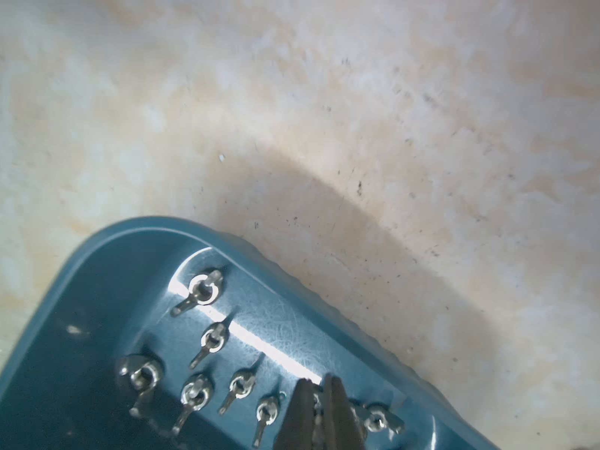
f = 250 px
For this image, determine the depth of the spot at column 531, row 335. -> 15.3cm
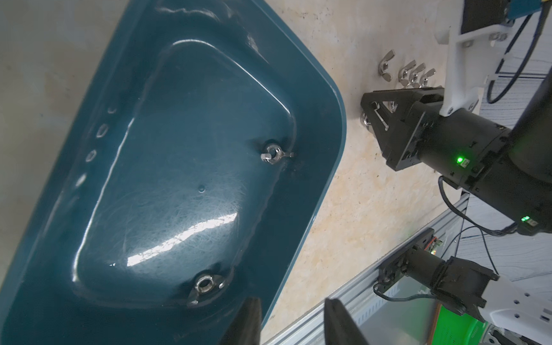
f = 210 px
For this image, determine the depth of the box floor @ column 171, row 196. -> 18.4cm
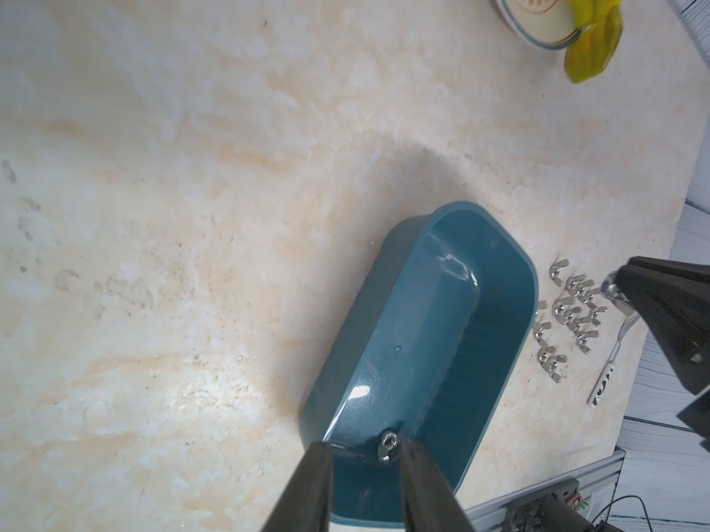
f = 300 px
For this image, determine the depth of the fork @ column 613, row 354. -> 52.7cm
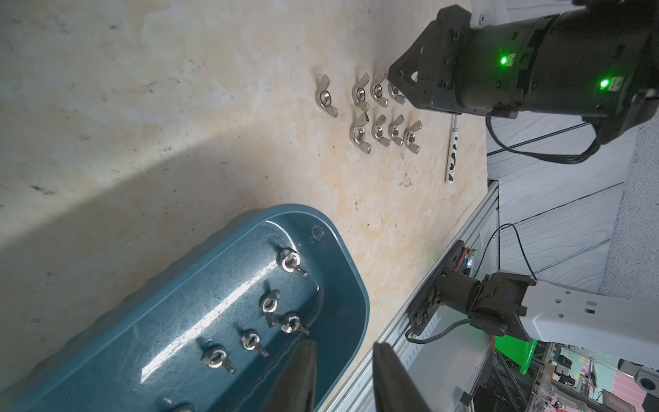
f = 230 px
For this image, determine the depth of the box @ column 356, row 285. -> 20.8cm
